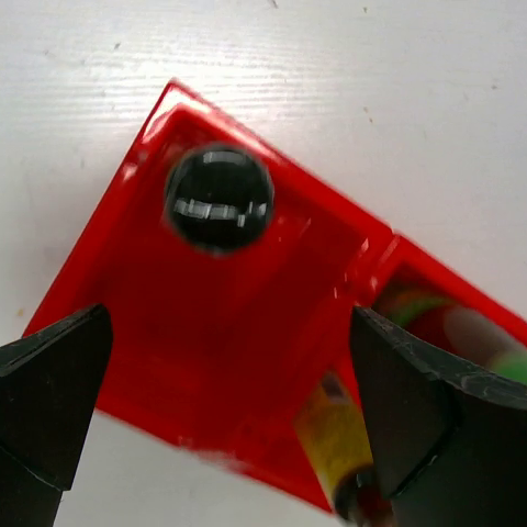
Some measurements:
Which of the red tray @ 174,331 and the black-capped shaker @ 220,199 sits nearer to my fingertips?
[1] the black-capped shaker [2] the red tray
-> 1
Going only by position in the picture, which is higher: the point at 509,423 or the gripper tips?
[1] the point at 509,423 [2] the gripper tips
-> 2
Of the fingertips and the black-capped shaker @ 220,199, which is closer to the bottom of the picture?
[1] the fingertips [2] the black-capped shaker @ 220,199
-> 1
